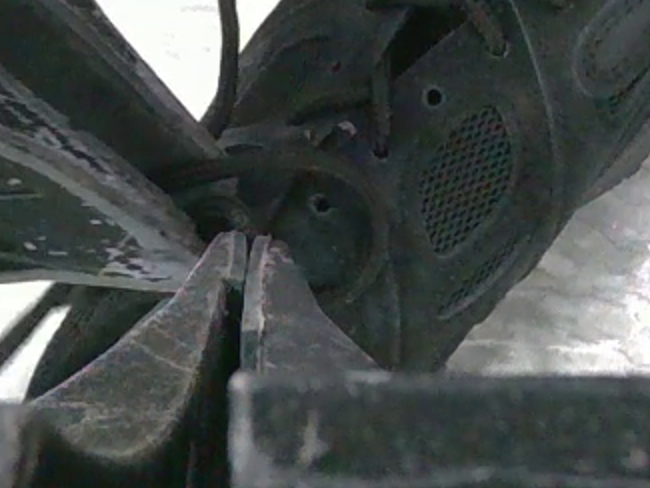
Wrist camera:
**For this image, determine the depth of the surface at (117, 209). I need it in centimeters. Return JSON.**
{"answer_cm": 13.3}

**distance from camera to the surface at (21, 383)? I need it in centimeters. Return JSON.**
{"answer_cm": 34.5}

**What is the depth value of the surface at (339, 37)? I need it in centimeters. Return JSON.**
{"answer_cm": 18.1}

